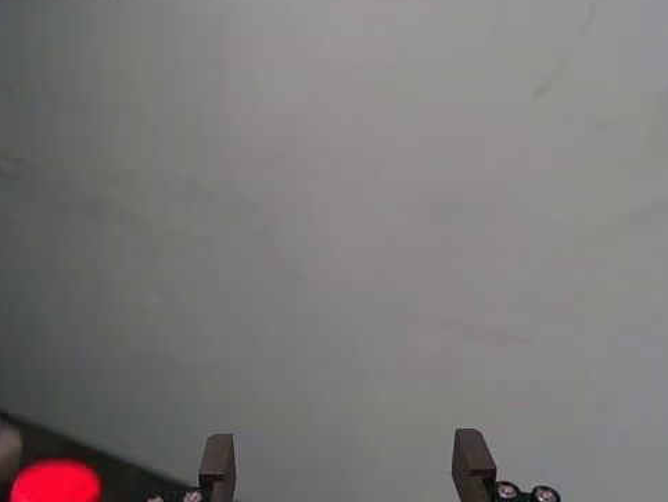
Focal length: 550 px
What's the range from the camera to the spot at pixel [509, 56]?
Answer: It's about 64.7 cm away.
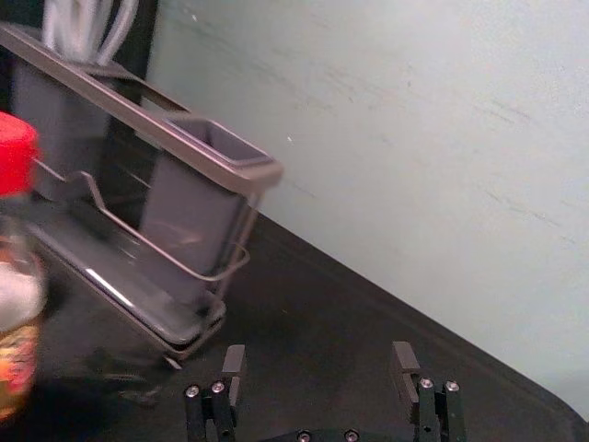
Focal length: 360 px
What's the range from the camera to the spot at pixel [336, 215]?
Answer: It's about 80.6 cm away.
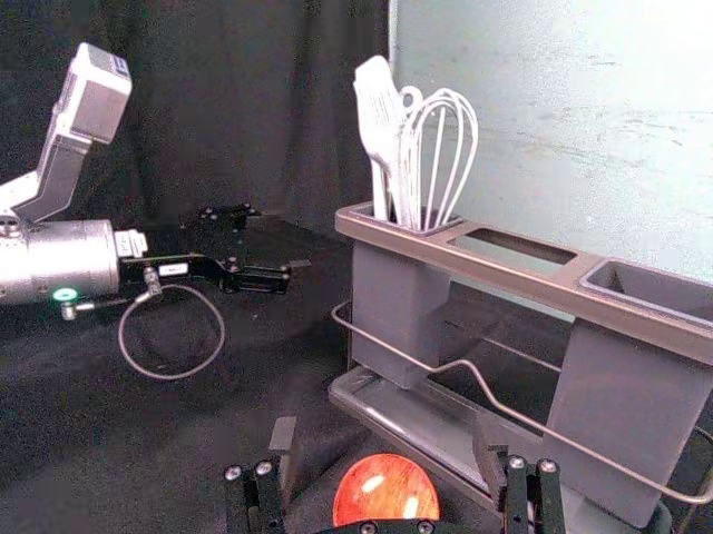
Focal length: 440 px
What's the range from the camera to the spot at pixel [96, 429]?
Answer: It's about 32.6 cm away.
